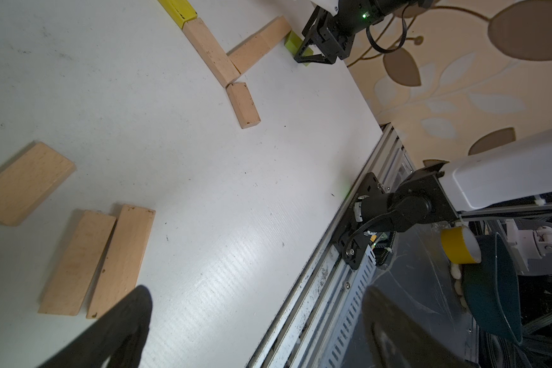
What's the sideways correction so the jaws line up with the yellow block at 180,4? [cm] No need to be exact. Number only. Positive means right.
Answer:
-10
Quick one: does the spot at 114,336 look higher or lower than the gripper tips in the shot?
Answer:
lower
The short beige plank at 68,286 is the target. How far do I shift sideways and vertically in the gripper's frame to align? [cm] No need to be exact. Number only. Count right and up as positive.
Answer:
-15, -6
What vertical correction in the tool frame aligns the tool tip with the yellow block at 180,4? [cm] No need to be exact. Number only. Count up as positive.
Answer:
15
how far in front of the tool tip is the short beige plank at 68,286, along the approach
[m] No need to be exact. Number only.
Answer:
0.05
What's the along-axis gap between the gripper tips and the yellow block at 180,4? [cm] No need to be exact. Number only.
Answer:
28
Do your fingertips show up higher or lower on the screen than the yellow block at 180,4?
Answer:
lower
